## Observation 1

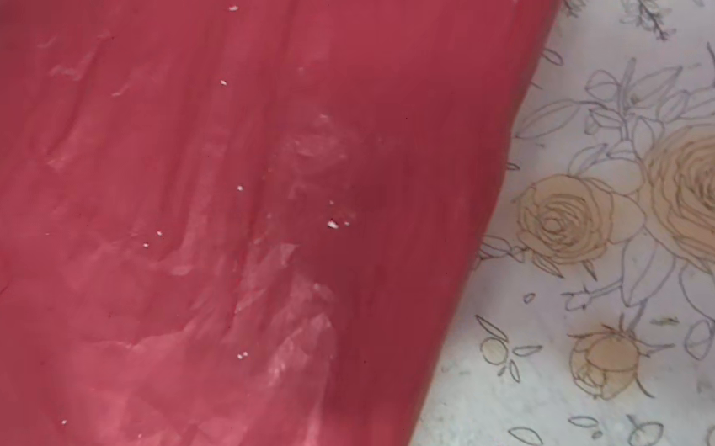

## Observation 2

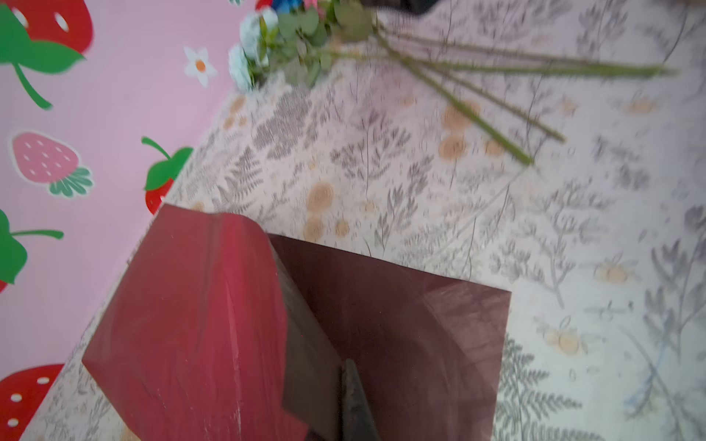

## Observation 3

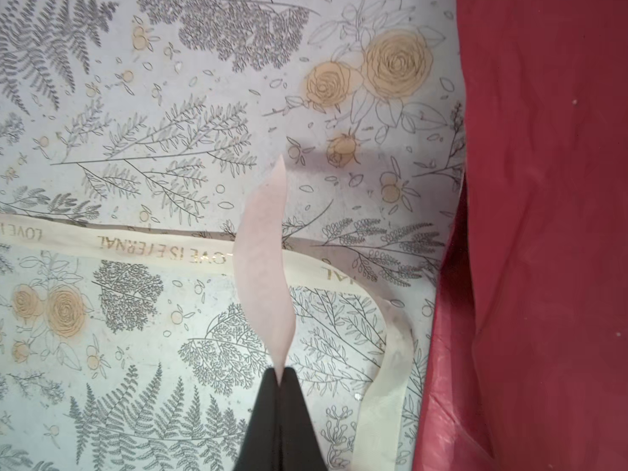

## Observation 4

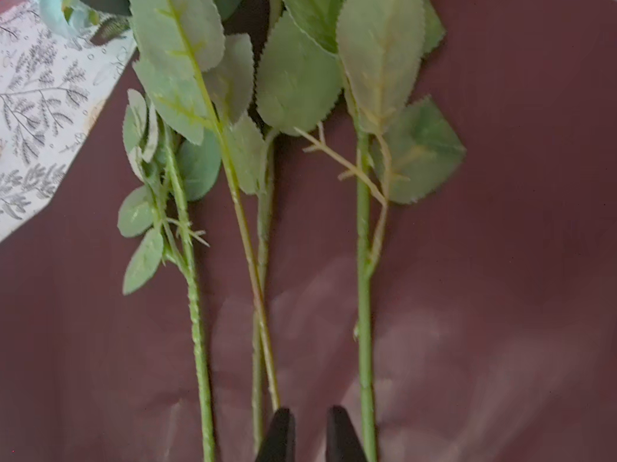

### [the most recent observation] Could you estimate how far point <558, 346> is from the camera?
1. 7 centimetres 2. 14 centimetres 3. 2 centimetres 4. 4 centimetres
2

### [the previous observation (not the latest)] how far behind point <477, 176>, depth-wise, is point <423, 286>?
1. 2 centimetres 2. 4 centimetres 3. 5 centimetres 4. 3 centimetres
3

